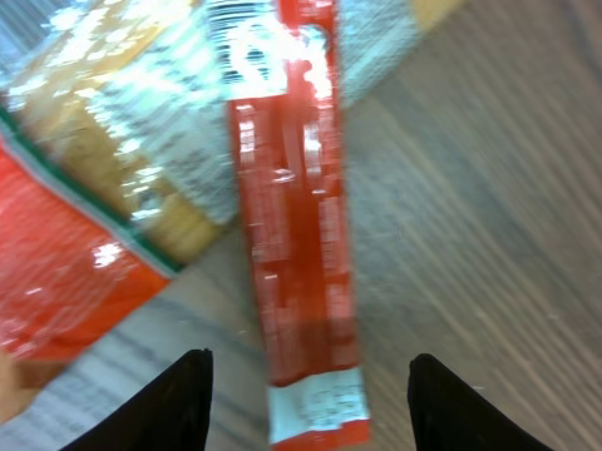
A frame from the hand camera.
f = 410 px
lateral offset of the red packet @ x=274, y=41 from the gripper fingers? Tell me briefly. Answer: 10 millimetres to the left, roughly.
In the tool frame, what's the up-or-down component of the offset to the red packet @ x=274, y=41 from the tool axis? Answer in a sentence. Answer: Jog 70 millimetres up.
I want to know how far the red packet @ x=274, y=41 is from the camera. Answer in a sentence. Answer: It's about 100 millimetres away.
